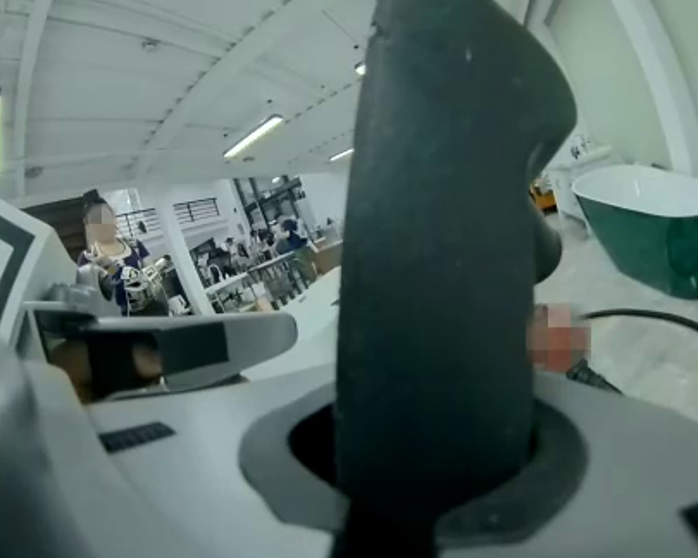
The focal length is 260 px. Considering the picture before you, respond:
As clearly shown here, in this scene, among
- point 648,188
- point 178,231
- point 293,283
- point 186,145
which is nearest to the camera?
point 648,188

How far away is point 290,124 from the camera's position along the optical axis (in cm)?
398.7

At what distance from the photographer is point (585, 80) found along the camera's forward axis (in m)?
1.443

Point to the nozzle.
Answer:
(445, 210)

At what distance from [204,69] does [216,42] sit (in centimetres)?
39.4

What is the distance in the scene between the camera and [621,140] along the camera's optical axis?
4.369ft

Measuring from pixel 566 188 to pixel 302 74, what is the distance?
3.430 m

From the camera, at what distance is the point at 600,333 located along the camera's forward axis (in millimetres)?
959

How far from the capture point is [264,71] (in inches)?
94.11

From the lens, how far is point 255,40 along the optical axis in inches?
68.42

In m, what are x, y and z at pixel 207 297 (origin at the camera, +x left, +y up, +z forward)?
(2.290, -0.348, 4.259)

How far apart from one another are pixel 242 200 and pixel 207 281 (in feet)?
7.053

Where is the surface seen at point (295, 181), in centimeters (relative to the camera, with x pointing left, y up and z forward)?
(128.5, 215.2, 575.4)

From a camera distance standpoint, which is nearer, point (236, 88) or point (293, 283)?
point (236, 88)

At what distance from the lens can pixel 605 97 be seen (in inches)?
49.73

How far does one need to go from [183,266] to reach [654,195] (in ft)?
18.071

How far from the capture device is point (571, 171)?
1738mm

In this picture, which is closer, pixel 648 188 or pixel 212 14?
pixel 648 188
